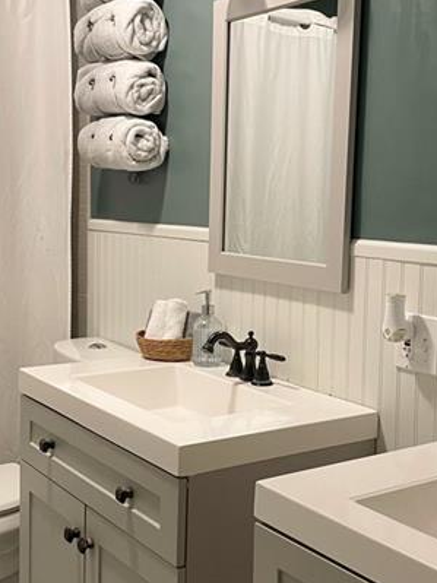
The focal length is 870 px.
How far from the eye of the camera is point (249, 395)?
6.61 feet

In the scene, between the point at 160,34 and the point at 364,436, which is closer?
the point at 364,436

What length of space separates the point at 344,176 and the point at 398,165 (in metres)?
0.14

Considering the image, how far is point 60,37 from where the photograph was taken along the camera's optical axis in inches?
118

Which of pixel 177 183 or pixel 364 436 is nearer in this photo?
pixel 364 436

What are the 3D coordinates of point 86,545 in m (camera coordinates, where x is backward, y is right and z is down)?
(-1.89, -0.28, 0.55)

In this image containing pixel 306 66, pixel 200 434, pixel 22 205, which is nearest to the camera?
pixel 200 434

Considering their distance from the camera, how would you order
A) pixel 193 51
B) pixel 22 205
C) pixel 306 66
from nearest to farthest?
pixel 306 66
pixel 193 51
pixel 22 205

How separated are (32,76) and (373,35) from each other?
152 centimetres

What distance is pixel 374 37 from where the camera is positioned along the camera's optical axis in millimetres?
1808

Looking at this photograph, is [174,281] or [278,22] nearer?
[278,22]

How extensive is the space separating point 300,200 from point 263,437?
0.63 m

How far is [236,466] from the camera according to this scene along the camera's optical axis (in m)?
1.62

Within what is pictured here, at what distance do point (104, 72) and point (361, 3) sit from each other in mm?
1038

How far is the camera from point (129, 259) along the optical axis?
280 centimetres

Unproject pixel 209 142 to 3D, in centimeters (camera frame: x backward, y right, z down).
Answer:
(-238, -2, -41)

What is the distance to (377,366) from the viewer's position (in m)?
1.84

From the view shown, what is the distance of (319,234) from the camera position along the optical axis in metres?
1.97

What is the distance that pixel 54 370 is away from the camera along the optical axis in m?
2.17

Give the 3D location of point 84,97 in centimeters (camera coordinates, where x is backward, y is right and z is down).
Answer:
(-273, -42, -61)

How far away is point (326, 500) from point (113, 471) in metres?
0.65

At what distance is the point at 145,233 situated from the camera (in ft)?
8.84

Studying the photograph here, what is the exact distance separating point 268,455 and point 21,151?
67.4 inches
